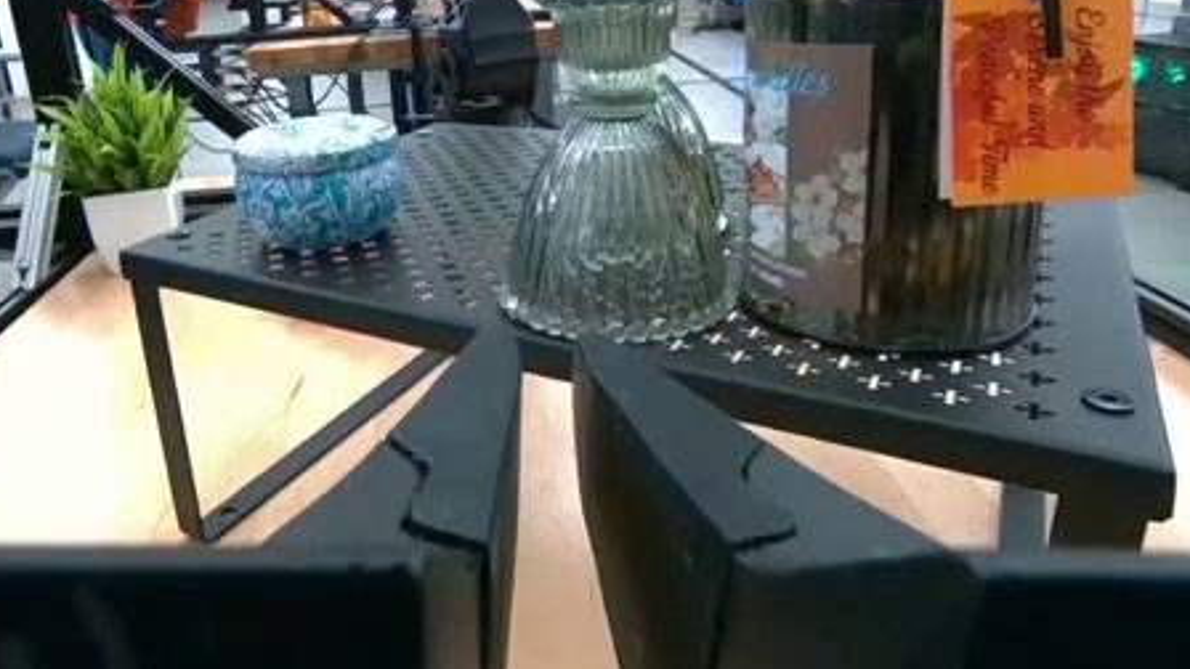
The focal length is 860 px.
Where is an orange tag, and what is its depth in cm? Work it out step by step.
Location: (1039, 134)
Opposite edges: (944, 80), (1130, 80)
Apparent size = 1130 - 944 = 186 px
Physical size ≈ 3.8 cm
Distance from the camera = focal length · physical size / apparent size = 860 · 3.8 / 186 = 17.6 cm
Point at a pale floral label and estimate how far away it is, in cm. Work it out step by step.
Location: (808, 80)
Opposite edges: (801, 305), (809, 47)
Apparent size = √((809 - 801)² + (305 - 47)²) = 258 px
Physical size ≈ 6.5 cm
Distance from the camera = focal length · physical size / apparent size = 860 · 6.5 / 258 = 21.7 cm
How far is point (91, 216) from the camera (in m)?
0.65
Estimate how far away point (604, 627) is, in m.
0.33
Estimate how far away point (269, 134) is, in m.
0.32
